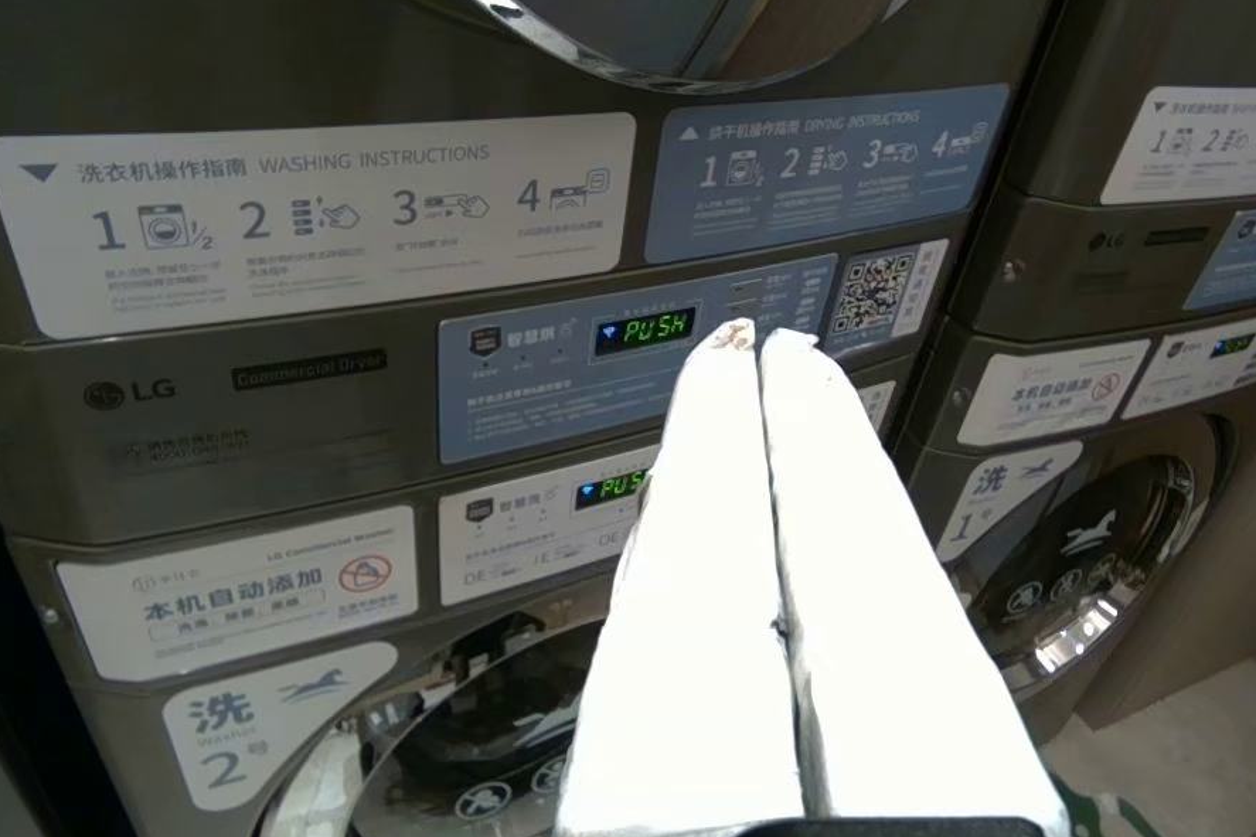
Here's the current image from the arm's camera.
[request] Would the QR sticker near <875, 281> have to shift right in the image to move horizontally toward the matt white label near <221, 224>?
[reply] no
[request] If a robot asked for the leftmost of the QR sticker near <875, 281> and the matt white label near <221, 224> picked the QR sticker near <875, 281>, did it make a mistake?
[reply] yes
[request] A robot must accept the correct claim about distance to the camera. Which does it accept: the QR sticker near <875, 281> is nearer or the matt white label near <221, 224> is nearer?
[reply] the matt white label is nearer
